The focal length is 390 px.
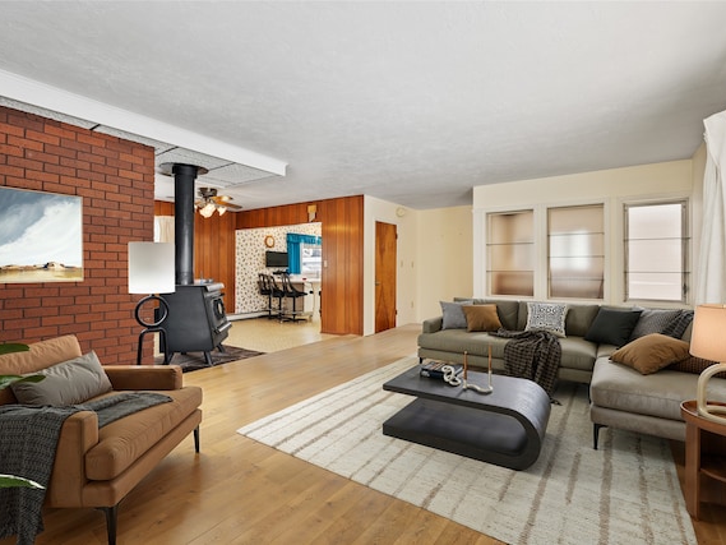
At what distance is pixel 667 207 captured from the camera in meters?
4.72

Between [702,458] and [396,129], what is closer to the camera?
[702,458]

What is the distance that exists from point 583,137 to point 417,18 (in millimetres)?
2617

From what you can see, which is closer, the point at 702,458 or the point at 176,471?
the point at 702,458

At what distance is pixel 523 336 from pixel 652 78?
248cm

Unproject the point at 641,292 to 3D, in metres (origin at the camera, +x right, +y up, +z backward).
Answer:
(3.58, -0.26, -4.86)

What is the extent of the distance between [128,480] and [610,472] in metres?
2.59

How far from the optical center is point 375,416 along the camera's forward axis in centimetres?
312

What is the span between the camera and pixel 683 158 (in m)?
4.51

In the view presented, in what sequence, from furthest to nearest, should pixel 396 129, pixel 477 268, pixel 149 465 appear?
pixel 477 268 > pixel 396 129 > pixel 149 465

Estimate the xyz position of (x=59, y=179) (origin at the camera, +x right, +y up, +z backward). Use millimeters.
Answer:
(-2577, 792, -3358)

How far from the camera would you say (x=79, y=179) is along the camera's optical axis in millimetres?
3489

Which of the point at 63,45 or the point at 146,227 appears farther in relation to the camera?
the point at 146,227

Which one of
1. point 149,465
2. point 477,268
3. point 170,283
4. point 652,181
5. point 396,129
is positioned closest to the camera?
point 149,465

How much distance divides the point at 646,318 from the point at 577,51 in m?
2.67

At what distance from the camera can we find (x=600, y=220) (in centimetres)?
509

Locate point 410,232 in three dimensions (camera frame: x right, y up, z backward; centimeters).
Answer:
(102, 85, -825)

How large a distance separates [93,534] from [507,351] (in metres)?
3.45

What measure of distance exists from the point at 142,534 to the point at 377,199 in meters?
6.05

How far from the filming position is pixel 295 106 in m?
3.18

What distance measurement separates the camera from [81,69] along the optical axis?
105 inches

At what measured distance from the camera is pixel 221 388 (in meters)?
3.90

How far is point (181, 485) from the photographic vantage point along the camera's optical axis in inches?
86.3
